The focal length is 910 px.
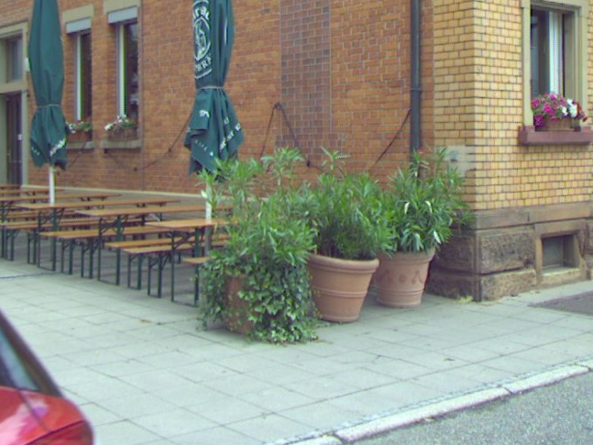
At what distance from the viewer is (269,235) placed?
7.42m

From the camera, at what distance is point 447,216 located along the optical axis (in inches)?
338

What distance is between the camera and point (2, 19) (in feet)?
56.4

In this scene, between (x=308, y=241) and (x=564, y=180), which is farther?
(x=564, y=180)

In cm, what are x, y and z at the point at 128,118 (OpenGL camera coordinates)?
(-261, 154, -1389)

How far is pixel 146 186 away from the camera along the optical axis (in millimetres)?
13746

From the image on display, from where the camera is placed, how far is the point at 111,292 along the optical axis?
9.31 meters

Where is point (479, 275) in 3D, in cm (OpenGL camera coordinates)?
(181, -49, -921)

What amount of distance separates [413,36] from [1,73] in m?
10.7

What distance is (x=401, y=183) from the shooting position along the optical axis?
8846 millimetres

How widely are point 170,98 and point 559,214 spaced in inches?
229

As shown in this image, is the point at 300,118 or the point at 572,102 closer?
the point at 572,102

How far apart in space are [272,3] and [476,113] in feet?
11.1

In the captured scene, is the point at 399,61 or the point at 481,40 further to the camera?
the point at 399,61

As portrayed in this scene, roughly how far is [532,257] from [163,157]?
229 inches

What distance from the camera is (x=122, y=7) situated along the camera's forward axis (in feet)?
45.8

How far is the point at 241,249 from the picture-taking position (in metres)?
7.47

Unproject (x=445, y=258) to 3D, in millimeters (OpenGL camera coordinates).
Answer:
(1514, -343, -9490)

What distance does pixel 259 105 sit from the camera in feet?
38.1

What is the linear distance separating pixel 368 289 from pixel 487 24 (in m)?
2.93

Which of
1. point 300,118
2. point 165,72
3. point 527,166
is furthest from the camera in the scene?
point 165,72

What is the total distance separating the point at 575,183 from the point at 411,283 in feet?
8.77

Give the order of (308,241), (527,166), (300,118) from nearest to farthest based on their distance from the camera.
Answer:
1. (308,241)
2. (527,166)
3. (300,118)
